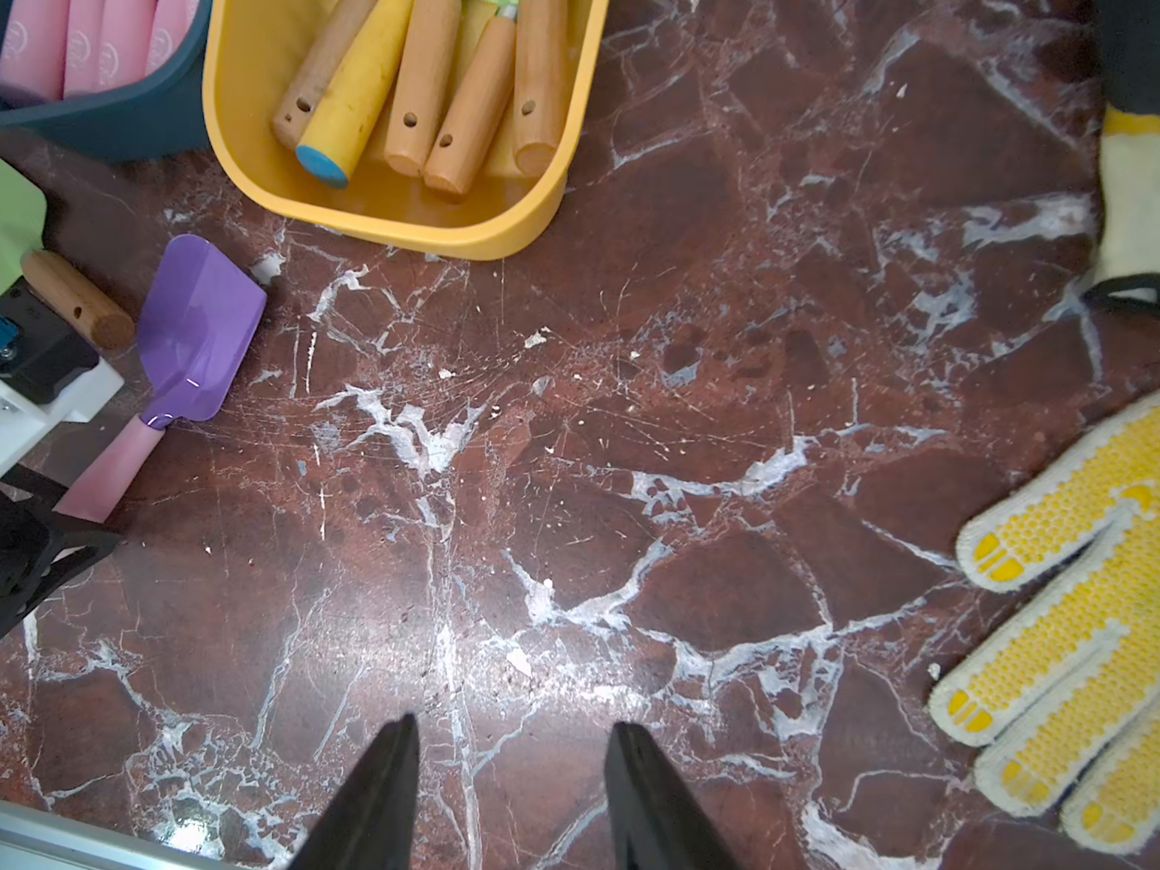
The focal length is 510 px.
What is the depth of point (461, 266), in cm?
27.0
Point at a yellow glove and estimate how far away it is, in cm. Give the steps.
Pixel: (1105, 681)
Edge pixels: (1088, 434), (1088, 847)
Size in pixels = 847 - 434 = 413 px
Real size ~ 17.4 cm
Distance from the camera = focal length * real size / size in pixels = 510 * 17.4 / 413 = 21.5 cm
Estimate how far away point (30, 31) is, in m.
0.263
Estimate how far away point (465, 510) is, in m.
0.275
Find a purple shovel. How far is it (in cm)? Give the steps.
Pixel: (203, 302)
Edge pixels: (122, 496), (224, 256)
Size in pixels = sqrt((224 - 122)**2 + (496 - 256)**2) = 261 px
Real size ~ 14.8 cm
Distance from the camera = focal length * real size / size in pixels = 510 * 14.8 / 261 = 28.9 cm
